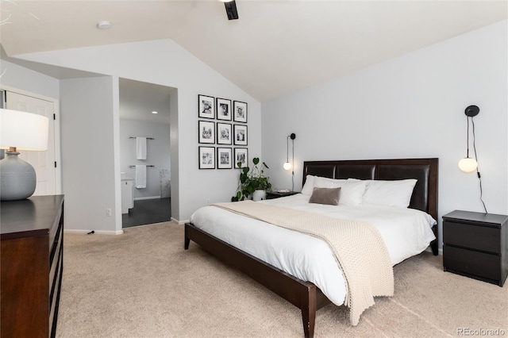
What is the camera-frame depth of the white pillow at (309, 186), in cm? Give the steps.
Edges: (312, 175), (305, 195)
Real span across the view ≈ 34.2 cm
Apparent span = √((312 - 305)² + (195 - 175)²) = 21 px
Focal length ≈ 250 px
Distance = focal length · real span / apparent span = 250 · 34.2 / 21 = 407.1 cm
